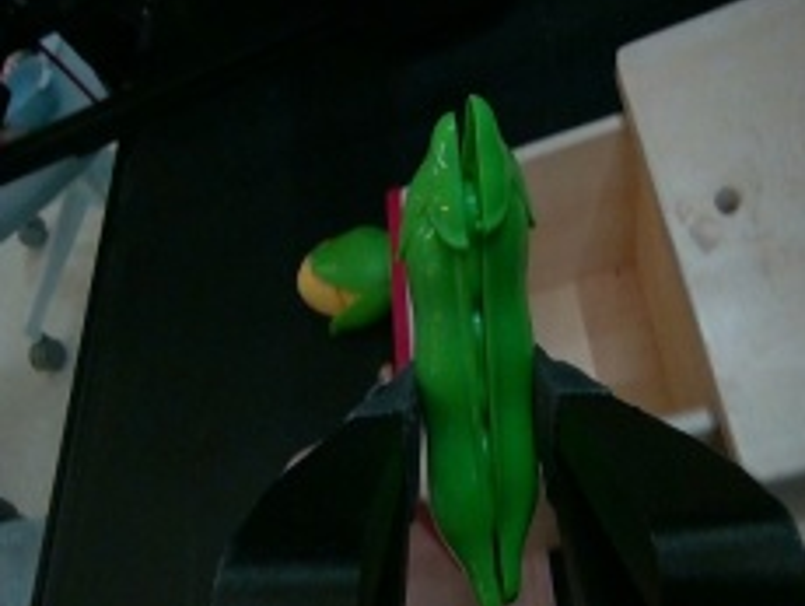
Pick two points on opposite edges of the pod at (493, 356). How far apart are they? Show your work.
Physical size ~ 2.7 cm
Opposite edges: (416, 358), (535, 356)
Size in the image = sqrt((535 - 416)**2 + (358 - 356)**2) = 119 px
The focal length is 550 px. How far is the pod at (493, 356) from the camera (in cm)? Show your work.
Distance = focal length * physical size / size in the image = 550 * 2.7 / 119 = 12.5 cm
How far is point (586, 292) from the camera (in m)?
0.316
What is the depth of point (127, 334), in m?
0.411
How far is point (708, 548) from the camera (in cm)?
7.2
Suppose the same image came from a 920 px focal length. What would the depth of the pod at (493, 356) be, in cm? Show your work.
Distance = focal length * physical size / size in the image = 920 * 2.7 / 119 = 20.9 cm
